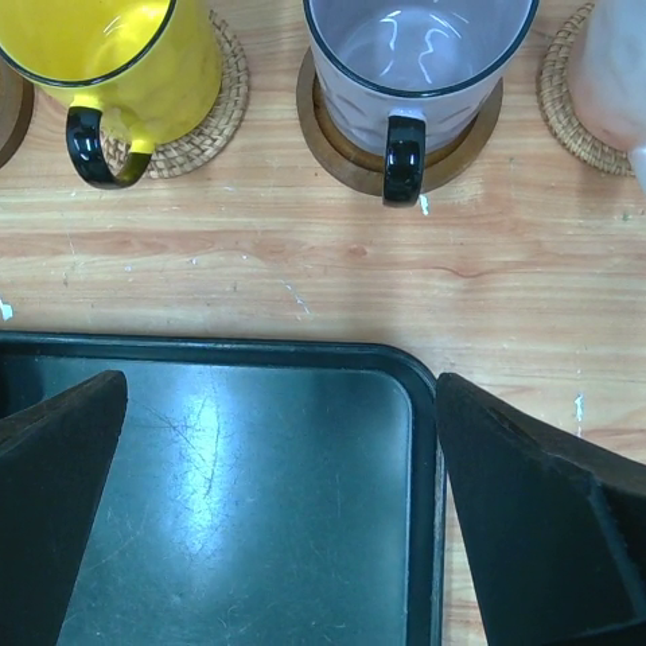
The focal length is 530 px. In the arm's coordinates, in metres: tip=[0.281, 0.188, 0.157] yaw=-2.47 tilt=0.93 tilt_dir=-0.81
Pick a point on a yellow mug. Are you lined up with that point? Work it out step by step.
Yellow mug: pixel (132, 61)
Where the gripper would land if it went straight down: (316, 370)
Gap right in the picture ≈ -0.066 m
Gap up in the picture ≈ 0.127 m
Picture right, in the arm's axes = (cos(yaw), sin(yaw)) = (cos(-2.47), sin(-2.47)) = (-0.783, -0.622)
Picture up, in the arm's axes = (-sin(yaw), cos(yaw)) = (0.622, -0.783)
Move = gap right × picture right + gap up × picture up = -0.066 × (-0.783, -0.622) + 0.127 × (0.622, -0.783) = (0.131, -0.058) m
Target = tip + move = (0.281, 0.188) + (0.131, -0.058) = (0.412, 0.130) m
Length of the move = √(0.131² + (-0.058)²) = 0.143 m
Lined up (within 0.02 m)? 0.143 ≥ 0.02, so no
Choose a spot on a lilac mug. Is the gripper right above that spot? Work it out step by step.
Lilac mug: pixel (407, 67)
Where the gripper would land if it went straight down: (316, 370)
Gap right in the picture ≈ 0.049 m
Gap up in the picture ≈ 0.158 m
Picture right, in the arm's axes = (cos(yaw), sin(yaw)) = (cos(-2.47), sin(-2.47)) = (-0.783, -0.622)
Picture up, in the arm's axes = (-sin(yaw), cos(yaw)) = (0.622, -0.783)
Move = gap right × picture right + gap up × picture up = 0.049 × (-0.783, -0.622) + 0.158 × (0.622, -0.783) = (0.060, -0.154) m
Target = tip + move = (0.281, 0.188) + (0.060, -0.154) = (0.341, 0.034) m
Length of the move = √(0.060² + (-0.154)²) = 0.165 m
Lined up (within 0.02 m)? 0.165 ≥ 0.02, so no
